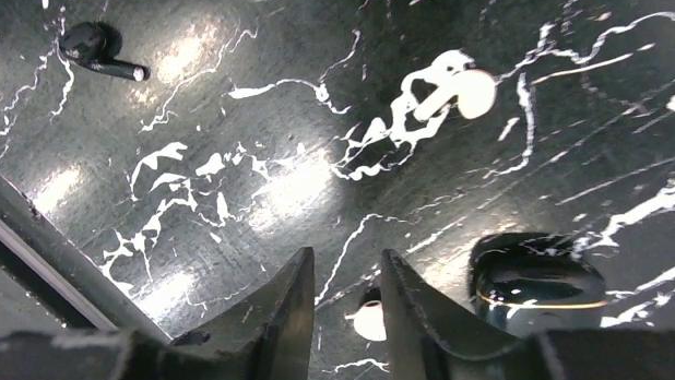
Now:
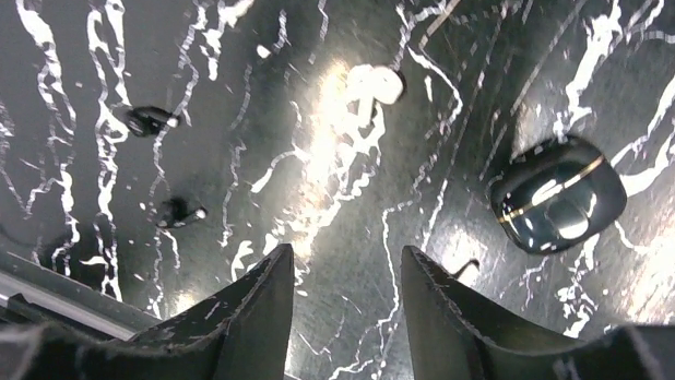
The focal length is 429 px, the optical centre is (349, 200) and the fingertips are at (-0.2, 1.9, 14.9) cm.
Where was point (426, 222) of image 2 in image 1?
[404, 247]
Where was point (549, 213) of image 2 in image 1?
[536, 320]
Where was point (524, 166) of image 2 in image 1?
[534, 261]
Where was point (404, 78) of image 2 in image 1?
[495, 101]
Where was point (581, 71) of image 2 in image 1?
[636, 210]
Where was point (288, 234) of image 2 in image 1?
[242, 168]
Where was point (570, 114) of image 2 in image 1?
[599, 238]
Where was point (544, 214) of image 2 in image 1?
[531, 319]
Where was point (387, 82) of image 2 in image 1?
[480, 95]
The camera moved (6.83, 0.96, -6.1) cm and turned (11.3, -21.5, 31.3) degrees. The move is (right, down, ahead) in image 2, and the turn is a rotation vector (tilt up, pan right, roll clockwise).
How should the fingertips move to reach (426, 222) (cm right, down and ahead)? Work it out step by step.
Match in image 1: (404, 247)
Lens distortion: small
With the camera's turn undone = (404, 247) rotated by (-11.3, 21.5, -31.3) degrees = (628, 254)
Shift in x = 628 - 426 = 202 px
Pixels from centre = 628 - 349 = 279 px
Depth = (focal length * move right - pixels from centre * move ahead) / shift = (429 * 6.83 - 279 * (-6.1)) / 202 = (2930.07 - (-1701.9)) / 202 = 4631.97 / 202 = 22.9 cm
Right of the camera = (x - centre x) * depth / focal length = (426 - 349) * 22.9 / 429 = 4.1 cm
Down from the camera = (y - centre y) * depth / focal length = (222 - 200) * 22.9 / 429 = 1.2 cm
Offset = (right, down, depth) - fingertips = (4.1, 1.2, 22.9) - (-0.2, 1.9, 14.9) = (4.3, -0.7, 8.0) cm
Between the fingers? no
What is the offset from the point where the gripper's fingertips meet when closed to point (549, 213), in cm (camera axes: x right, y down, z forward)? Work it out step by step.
Match in image 1: (536, 320)
Lens distortion: small
With the camera's turn undone = (536, 320) rotated by (-11.3, 21.5, -31.3) degrees = (879, 250)
Shift in x = 879 - 549 = 330 px
Pixels from centre = 879 - 349 = 530 px
Depth = (focal length * move right - pixels from centre * move ahead) / shift = (429 * 6.83 - 530 * (-6.1)) / 330 = (2930.07 - (-3233)) / 330 = 6163.07 / 330 = 18.7 cm
Right of the camera = (x - centre x) * depth / focal length = (549 - 349) * 18.7 / 429 = 8.7 cm
Down from the camera = (y - centre y) * depth / focal length = (213 - 200) * 18.7 / 429 = 0.6 cm
Offset = (right, down, depth) - fingertips = (8.7, 0.6, 18.7) - (-0.2, 1.9, 14.9) = (8.9, -1.3, 3.8) cm
Between the fingers? no
